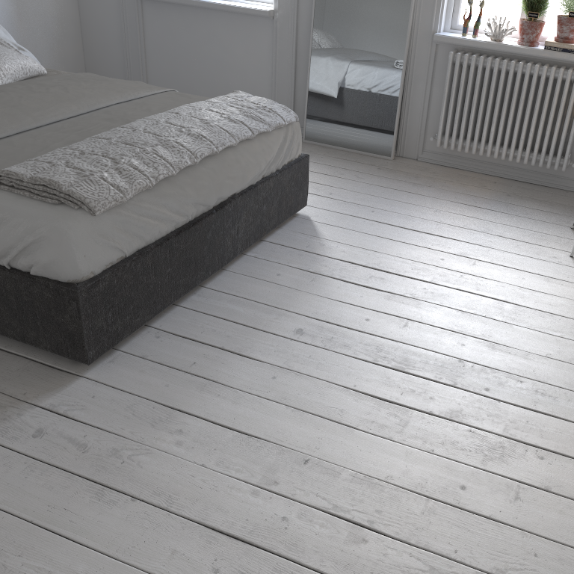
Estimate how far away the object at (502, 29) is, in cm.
398.2
